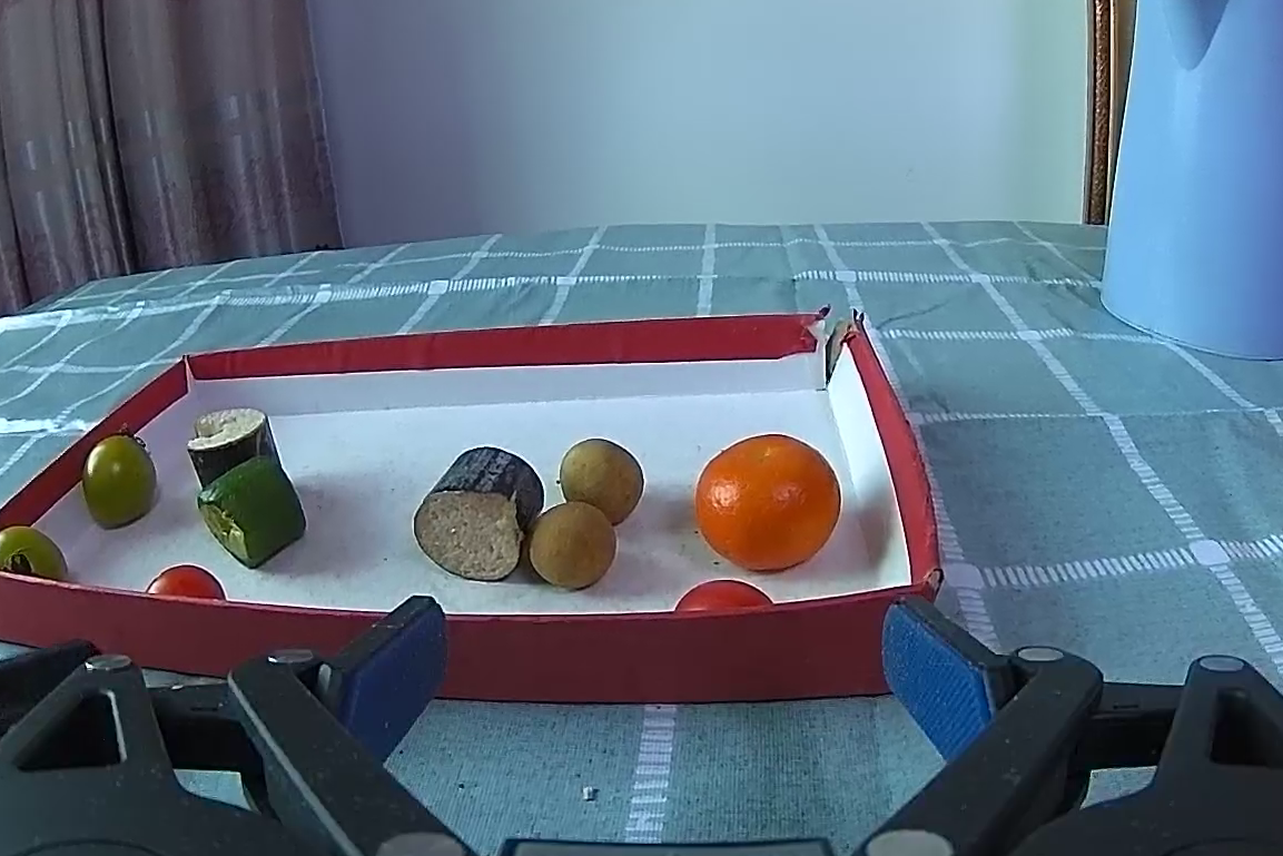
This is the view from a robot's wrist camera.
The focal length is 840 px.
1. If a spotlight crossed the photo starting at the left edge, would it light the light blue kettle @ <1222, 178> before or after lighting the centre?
after
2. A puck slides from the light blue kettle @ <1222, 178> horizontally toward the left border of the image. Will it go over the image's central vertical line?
yes
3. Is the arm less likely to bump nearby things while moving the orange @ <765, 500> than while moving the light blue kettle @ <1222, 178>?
yes
